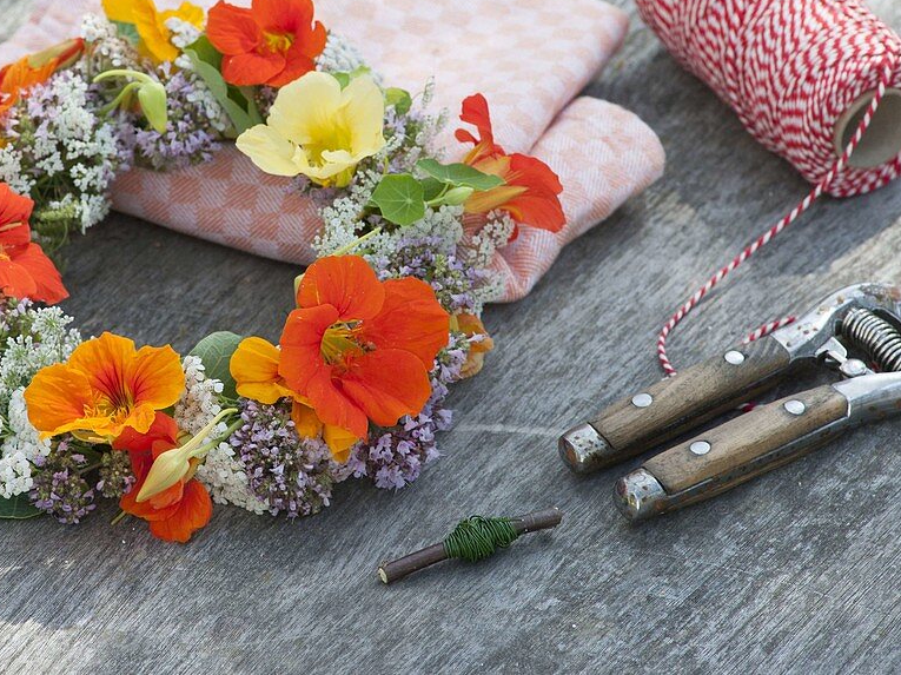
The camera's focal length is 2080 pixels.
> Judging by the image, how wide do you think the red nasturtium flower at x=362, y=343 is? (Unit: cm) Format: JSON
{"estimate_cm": 5.4}
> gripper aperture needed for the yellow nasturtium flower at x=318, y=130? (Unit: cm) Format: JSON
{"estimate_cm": 5.0}
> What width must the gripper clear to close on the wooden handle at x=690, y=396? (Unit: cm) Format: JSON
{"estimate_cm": 1.8}
